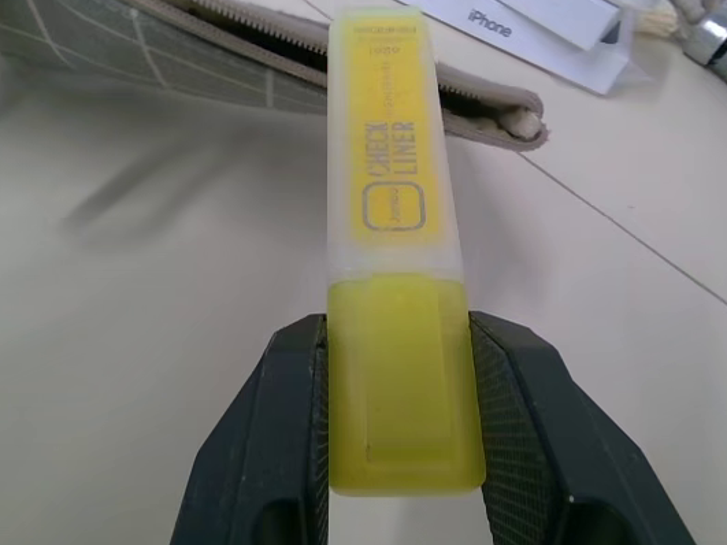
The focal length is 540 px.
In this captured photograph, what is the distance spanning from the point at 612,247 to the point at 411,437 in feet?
0.77

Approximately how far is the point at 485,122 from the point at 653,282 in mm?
159

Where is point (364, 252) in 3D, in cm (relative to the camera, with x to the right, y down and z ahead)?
(0.0, -0.4, 9.9)

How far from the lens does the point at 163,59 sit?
16.8cm

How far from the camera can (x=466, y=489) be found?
0.264 feet

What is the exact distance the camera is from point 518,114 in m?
0.16

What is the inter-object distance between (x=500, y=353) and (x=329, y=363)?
0.03 meters

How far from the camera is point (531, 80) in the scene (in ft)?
1.17

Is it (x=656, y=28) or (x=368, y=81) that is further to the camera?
(x=656, y=28)

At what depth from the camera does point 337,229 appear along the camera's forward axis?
0.338ft

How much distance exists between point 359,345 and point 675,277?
250mm

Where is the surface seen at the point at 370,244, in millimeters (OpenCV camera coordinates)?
(1, -5, 100)

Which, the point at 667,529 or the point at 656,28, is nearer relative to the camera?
the point at 667,529

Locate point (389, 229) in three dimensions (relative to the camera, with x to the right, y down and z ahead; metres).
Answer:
(0.005, -0.008, 0.102)

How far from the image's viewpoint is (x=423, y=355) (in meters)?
0.09

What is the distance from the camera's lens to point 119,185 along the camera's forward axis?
20.8 centimetres

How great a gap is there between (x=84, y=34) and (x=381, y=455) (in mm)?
163

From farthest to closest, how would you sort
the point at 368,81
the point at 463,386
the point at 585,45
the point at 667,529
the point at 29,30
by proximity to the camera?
1. the point at 585,45
2. the point at 29,30
3. the point at 368,81
4. the point at 463,386
5. the point at 667,529

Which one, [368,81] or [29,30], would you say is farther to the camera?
[29,30]

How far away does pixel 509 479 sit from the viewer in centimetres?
7.1

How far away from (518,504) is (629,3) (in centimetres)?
33.8

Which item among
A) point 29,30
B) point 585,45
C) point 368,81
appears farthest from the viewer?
point 585,45

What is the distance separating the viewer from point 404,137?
11.4 centimetres
